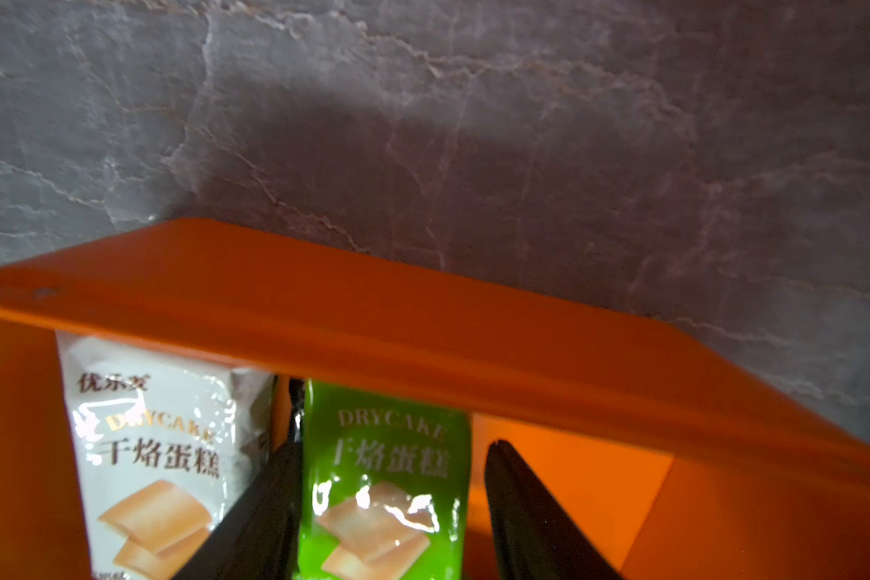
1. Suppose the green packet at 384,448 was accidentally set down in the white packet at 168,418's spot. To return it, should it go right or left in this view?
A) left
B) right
B)
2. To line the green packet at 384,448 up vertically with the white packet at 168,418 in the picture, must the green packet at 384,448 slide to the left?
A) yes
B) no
A)
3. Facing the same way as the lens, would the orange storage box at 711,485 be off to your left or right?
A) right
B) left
A)
